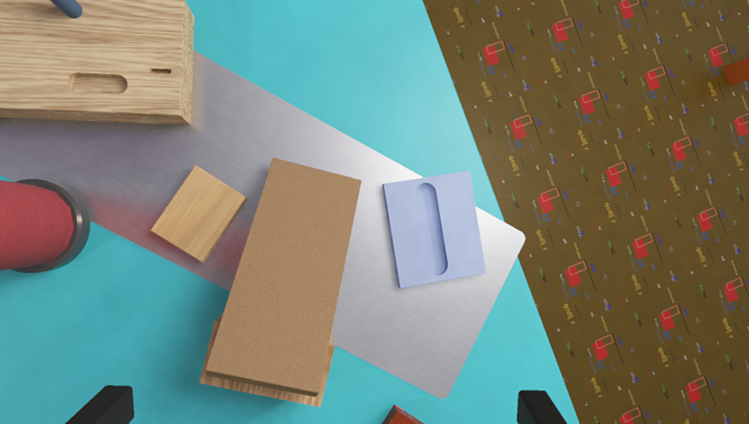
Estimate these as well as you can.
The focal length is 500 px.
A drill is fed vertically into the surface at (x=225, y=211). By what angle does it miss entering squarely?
0 degrees

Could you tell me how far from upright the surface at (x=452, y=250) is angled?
90 degrees

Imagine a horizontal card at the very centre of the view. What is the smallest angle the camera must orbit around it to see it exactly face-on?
8 degrees

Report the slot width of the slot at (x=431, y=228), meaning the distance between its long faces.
1 inch

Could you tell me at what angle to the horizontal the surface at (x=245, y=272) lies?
26 degrees

